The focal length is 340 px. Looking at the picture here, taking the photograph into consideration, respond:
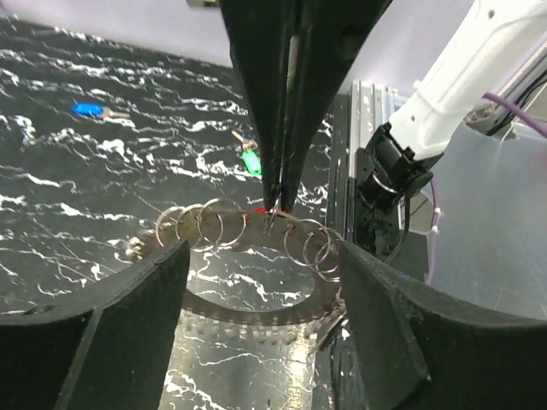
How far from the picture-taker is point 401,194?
0.454m

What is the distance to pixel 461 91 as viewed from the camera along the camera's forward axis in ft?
1.090

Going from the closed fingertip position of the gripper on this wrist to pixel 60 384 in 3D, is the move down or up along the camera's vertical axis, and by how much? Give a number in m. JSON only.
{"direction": "down", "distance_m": 0.018}

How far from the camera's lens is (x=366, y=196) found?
0.524m

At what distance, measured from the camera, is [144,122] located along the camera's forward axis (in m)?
0.560

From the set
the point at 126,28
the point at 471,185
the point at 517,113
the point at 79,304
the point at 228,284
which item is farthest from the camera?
the point at 126,28

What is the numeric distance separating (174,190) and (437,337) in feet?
1.545

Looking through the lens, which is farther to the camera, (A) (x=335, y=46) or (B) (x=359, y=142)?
(B) (x=359, y=142)

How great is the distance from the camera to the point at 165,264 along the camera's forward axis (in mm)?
121

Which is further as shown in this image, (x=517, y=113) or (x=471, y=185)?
(x=471, y=185)

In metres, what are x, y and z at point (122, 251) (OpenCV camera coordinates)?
(-0.190, 0.057, 0.437)

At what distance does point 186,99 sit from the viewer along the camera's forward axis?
604mm

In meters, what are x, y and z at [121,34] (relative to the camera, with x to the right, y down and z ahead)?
(-0.294, -0.350, 0.670)

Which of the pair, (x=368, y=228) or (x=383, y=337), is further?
(x=368, y=228)

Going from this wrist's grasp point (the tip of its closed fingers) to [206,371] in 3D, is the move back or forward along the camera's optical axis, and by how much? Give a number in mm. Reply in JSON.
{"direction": "forward", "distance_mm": 228}

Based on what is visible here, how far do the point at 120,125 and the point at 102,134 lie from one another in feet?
0.105

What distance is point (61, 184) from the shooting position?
47.5cm

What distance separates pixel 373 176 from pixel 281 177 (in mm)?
385

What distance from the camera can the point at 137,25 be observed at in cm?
65.7

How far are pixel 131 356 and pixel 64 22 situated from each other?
809 mm

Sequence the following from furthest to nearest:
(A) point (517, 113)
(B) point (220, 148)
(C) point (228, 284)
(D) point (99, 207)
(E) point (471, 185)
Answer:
1. (E) point (471, 185)
2. (B) point (220, 148)
3. (D) point (99, 207)
4. (C) point (228, 284)
5. (A) point (517, 113)

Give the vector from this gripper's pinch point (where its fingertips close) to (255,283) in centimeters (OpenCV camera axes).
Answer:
(-1.3, 8.1, 29.2)

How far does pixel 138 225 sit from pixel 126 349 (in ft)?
1.294

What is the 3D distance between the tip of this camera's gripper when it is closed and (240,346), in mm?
290

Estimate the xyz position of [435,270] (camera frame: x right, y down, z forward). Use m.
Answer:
(0.250, 0.093, 0.494)

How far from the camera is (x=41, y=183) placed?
47.2 cm

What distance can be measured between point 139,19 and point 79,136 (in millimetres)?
286
